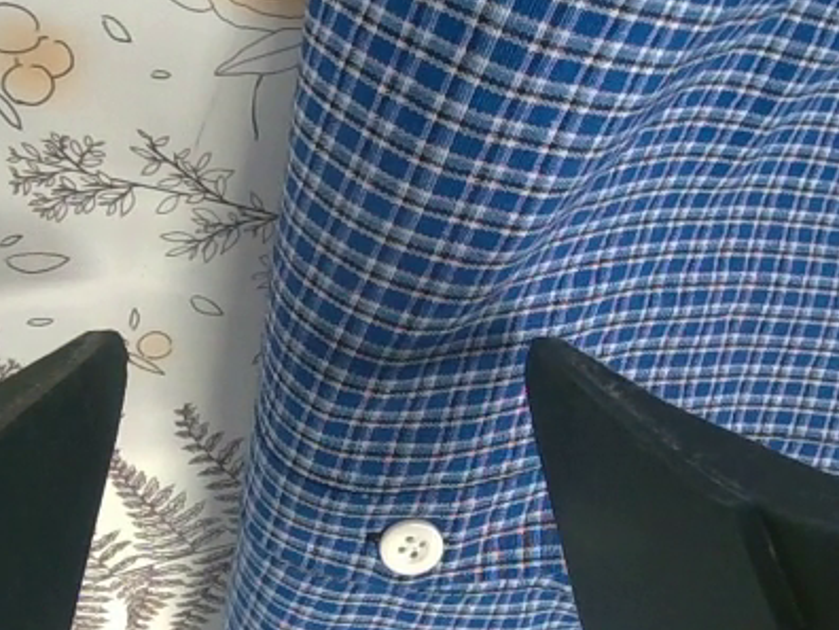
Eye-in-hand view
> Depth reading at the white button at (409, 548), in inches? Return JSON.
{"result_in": 6.5}
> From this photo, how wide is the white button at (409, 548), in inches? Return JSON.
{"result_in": 0.5}
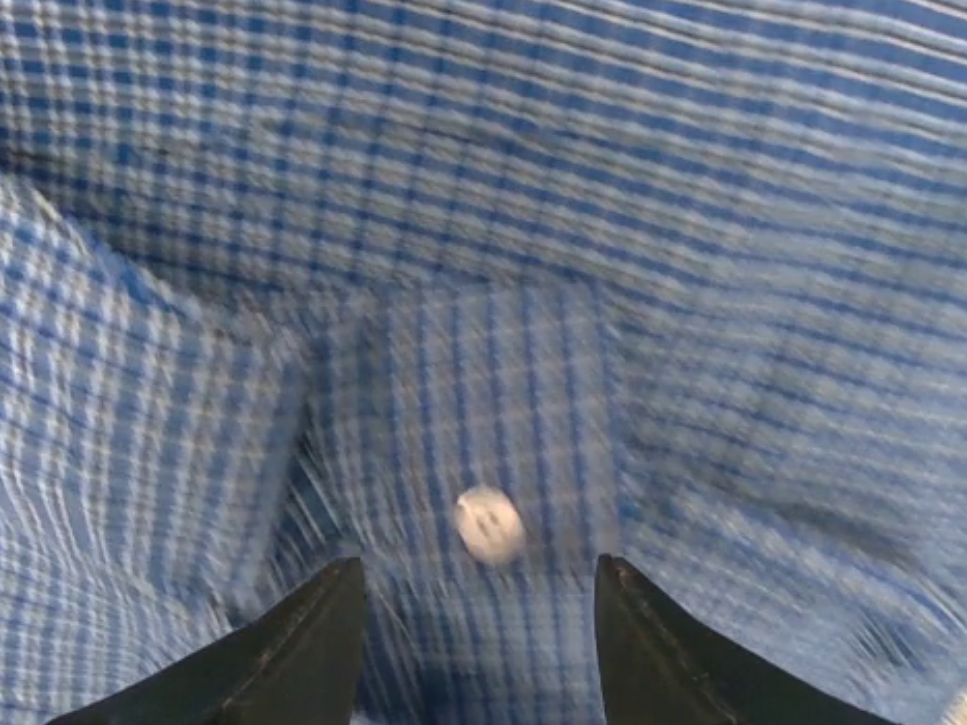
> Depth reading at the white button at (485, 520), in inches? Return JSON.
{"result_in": 7.6}
